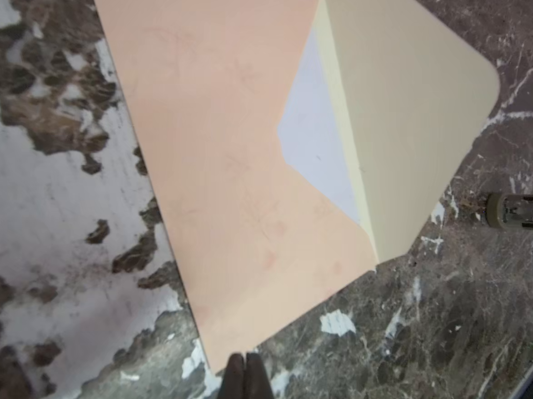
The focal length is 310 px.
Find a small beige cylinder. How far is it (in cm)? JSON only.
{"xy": [530, 211], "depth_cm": 22.2}
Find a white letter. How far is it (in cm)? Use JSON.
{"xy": [318, 132], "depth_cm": 15.8}
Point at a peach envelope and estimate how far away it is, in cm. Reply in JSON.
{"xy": [219, 136], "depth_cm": 13.5}
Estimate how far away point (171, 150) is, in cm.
12.6
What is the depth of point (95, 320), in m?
0.114
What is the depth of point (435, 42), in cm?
20.5
